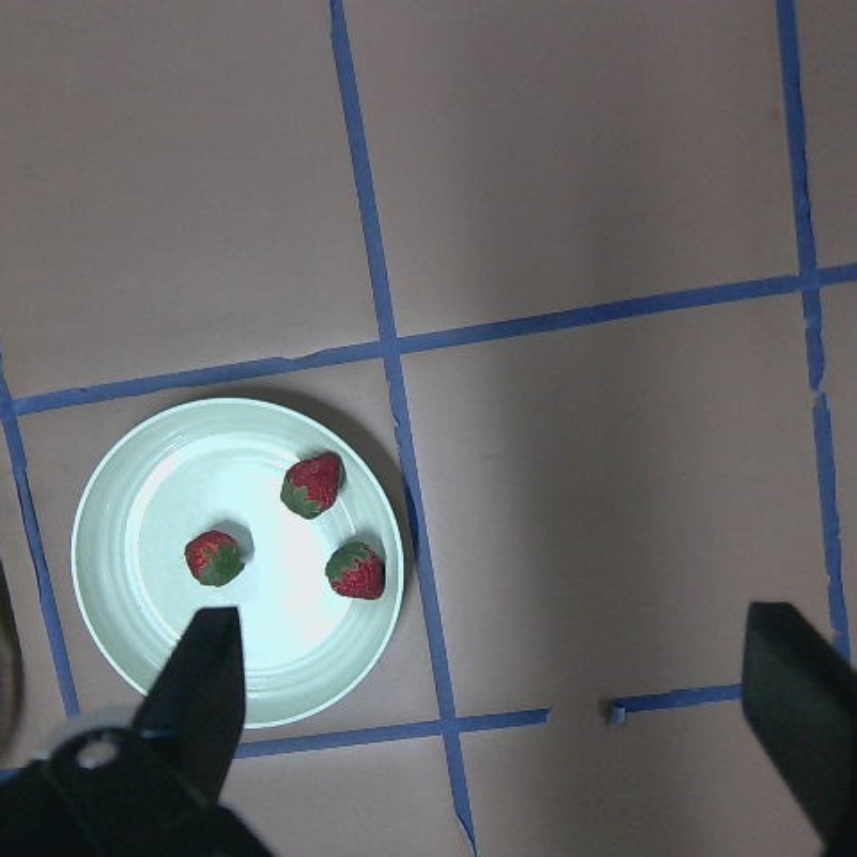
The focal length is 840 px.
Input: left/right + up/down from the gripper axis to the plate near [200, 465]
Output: Left 15.6 cm and down 5.4 cm.
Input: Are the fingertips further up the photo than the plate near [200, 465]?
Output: No.
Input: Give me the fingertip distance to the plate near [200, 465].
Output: About 36.7 cm.
